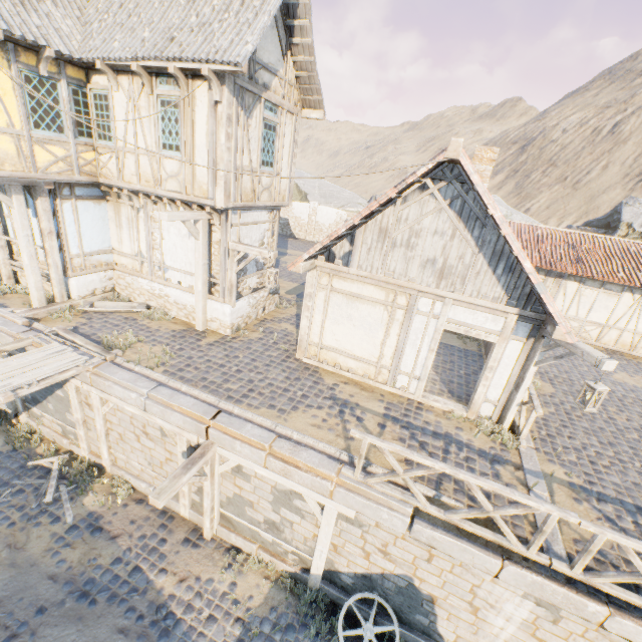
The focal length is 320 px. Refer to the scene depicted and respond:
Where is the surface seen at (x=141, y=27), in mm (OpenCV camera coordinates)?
(-4563, -7477, 8180)

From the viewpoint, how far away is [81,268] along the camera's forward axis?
1069 centimetres

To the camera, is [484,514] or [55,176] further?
[55,176]

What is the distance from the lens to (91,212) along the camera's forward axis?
10.5m

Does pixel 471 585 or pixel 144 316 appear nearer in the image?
pixel 471 585

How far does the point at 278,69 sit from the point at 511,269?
338 inches

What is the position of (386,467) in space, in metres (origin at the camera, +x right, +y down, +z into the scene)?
(1.32, 2.96, 6.46)

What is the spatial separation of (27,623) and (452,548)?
7.98m

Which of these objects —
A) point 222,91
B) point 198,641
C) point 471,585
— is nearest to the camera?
point 471,585

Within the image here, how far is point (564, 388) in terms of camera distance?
10.5 metres

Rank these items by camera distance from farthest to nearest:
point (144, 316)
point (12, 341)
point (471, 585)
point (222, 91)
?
point (144, 316)
point (12, 341)
point (222, 91)
point (471, 585)

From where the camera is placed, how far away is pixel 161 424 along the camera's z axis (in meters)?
7.29

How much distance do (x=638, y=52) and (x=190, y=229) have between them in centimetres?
10422

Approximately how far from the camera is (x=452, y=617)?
5.98 m

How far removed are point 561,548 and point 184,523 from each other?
807 cm

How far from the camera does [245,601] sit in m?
6.83

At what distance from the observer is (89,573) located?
6.88m

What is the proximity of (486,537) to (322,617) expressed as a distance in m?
4.09

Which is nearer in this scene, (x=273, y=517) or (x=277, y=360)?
(x=273, y=517)

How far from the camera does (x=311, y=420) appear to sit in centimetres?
740

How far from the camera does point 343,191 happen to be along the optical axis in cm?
3200

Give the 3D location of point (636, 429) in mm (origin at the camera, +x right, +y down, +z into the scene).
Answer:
(8815, 3041, 8969)

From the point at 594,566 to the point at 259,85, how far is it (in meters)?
12.6
